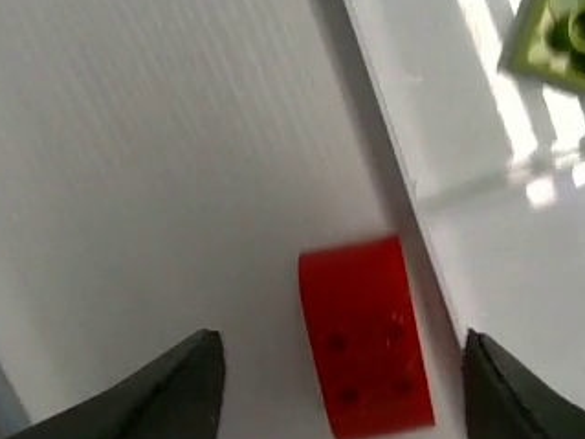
Query: Tell me the distance from the viewpoint to the red lego at (354, 285). Measure in mm.
Result: 209
Query: Estimate the physical length of the red lego at (354, 285) from the picture. Measure in mm.
Result: 59
Query: Width across the red lego at (354, 285), please. Measure in mm.
Result: 31
